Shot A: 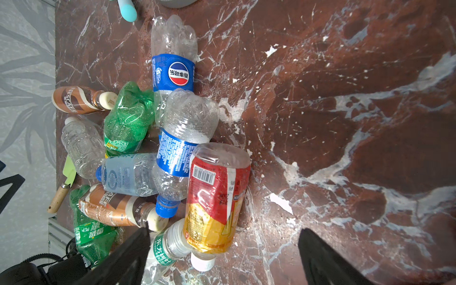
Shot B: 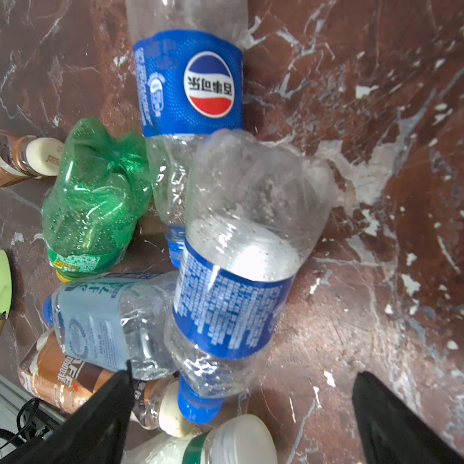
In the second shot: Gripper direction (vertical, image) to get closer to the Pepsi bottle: up.
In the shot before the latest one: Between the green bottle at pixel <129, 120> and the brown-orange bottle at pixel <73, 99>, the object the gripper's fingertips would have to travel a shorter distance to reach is the green bottle.
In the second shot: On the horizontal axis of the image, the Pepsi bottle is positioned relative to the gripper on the left.
